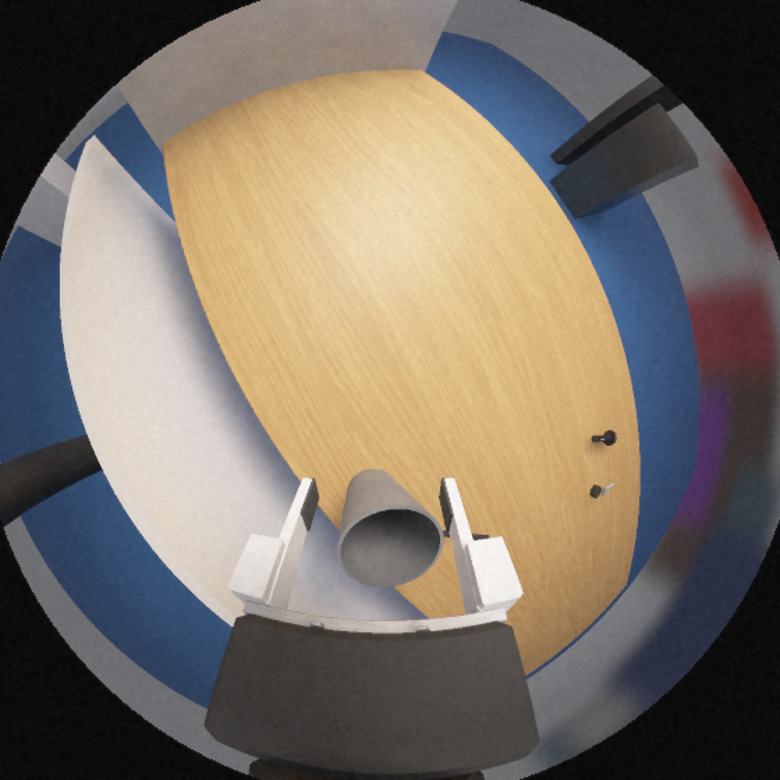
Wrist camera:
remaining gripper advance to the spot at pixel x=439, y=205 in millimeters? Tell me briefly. Around 235mm forward.
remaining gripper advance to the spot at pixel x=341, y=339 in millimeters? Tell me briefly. Around 153mm forward.
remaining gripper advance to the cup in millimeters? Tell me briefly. Around 57mm forward.
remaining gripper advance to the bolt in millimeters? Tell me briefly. Around 170mm forward.
